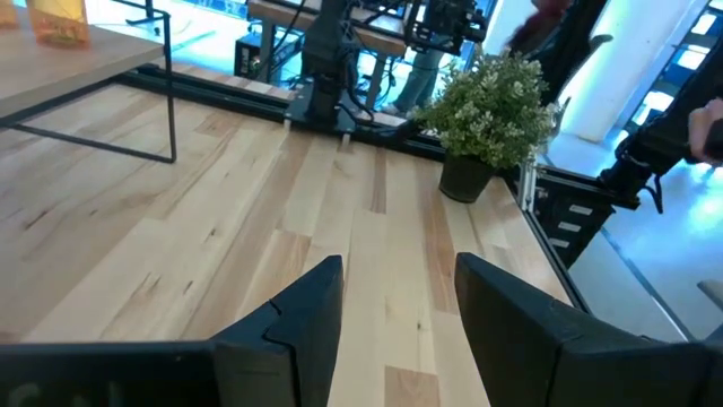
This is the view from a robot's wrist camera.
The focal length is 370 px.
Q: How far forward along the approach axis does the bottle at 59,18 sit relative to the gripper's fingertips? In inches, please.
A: 9.8 in
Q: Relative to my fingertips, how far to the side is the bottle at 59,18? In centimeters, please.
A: 27.3 cm left
